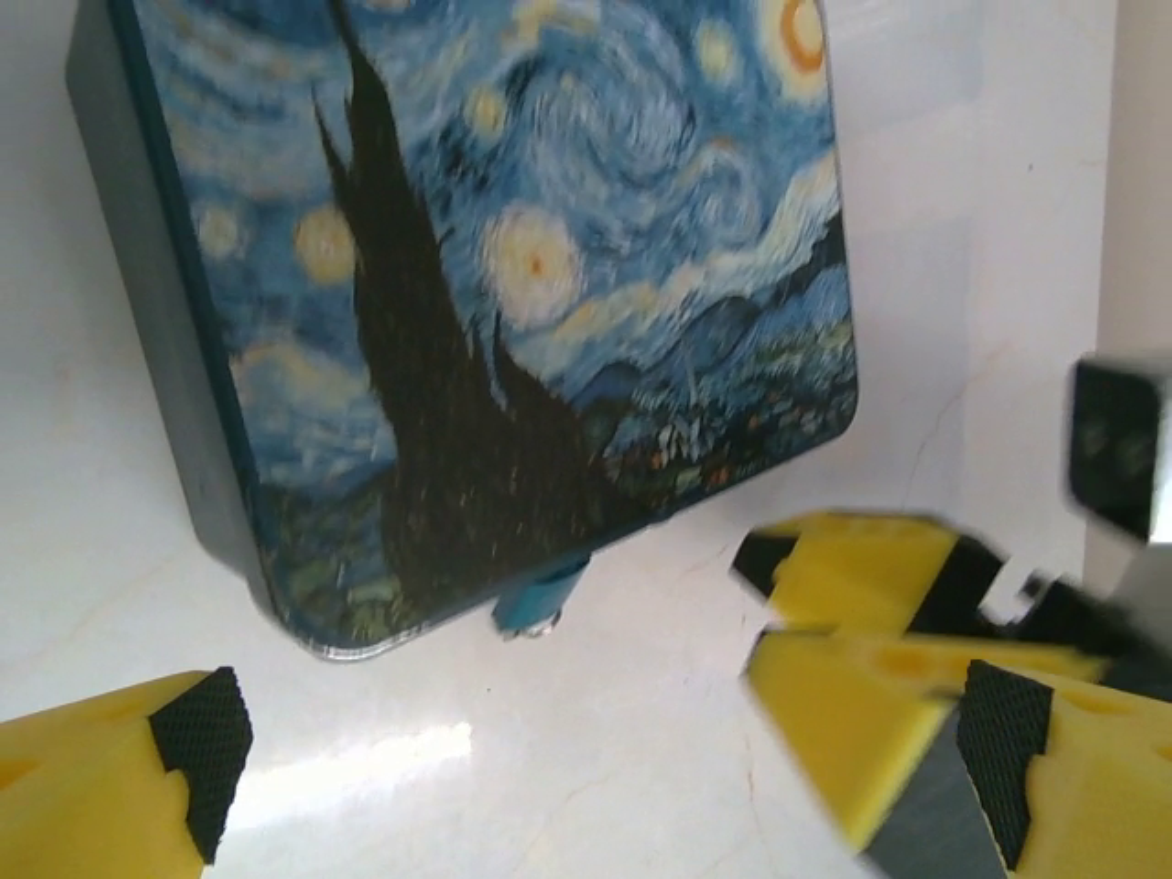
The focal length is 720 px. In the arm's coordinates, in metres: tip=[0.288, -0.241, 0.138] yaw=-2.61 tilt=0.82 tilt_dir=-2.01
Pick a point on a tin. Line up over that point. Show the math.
Tin: at (548, 275)
Going straight down, the gripper lands at: (425, 630)
Error right in the picture ~ 0.025 m
Error up in the picture ~ 0.065 m
Picture right, in the arm's axes = (cos(yaw), sin(yaw)) = (cos(-2.61), sin(-2.61)) = (-0.862, -0.507)
Picture up, in the arm's axes = (-sin(yaw), cos(yaw)) = (0.507, -0.862)
Move = error right * picture right + error up * picture up = 0.025 * (-0.862, -0.507) + 0.065 * (0.507, -0.862) = (0.011, -0.069) m
Goal = tip + move = (0.288, -0.241) + (0.011, -0.069) = (0.299, -0.310) m
Length of the move = sqrt(0.011**2 + (-0.069)**2) = 0.070 m
Lined up before moving (within 0.02 m)? 0.070 >= 0.02, so no
